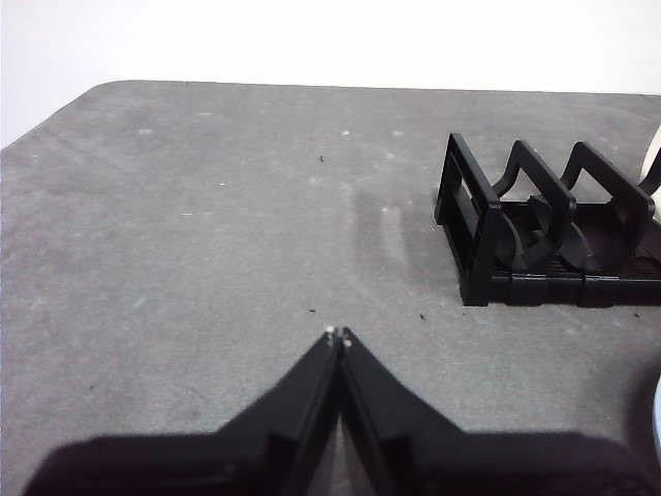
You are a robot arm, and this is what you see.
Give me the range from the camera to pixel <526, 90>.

Approximately 749 mm.

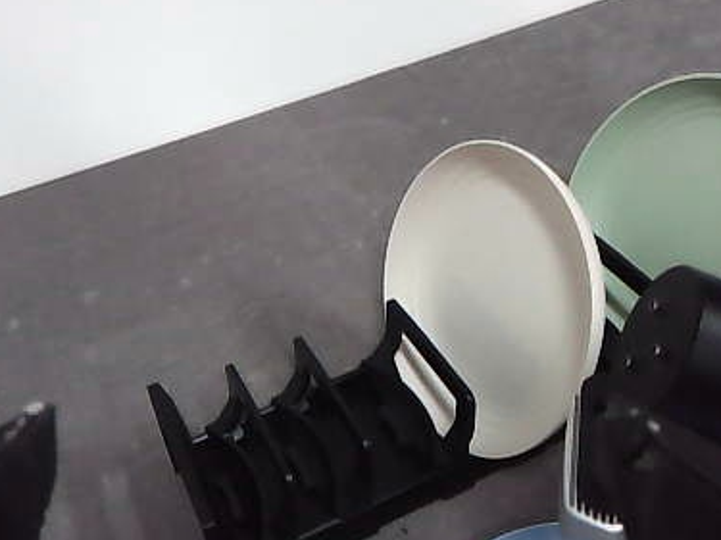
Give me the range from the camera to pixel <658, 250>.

Approximately 615 mm.

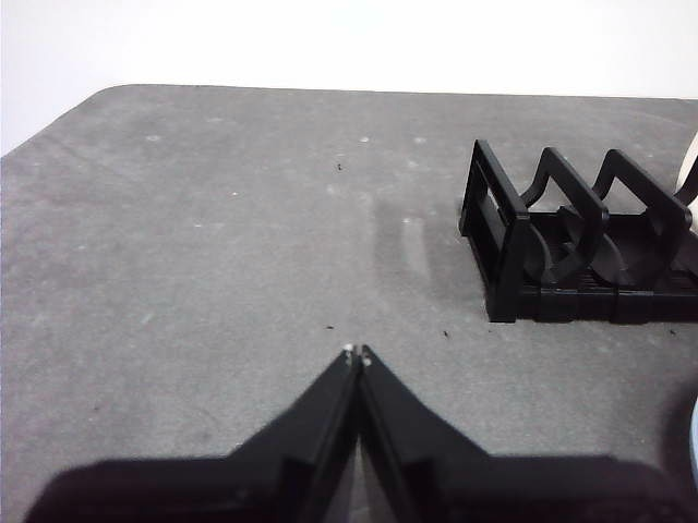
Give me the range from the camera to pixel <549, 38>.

Approximately 702 mm.

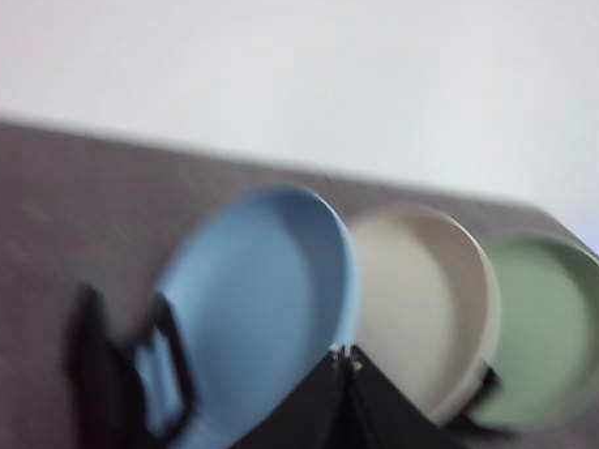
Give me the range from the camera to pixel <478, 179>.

Approximately 1057 mm.

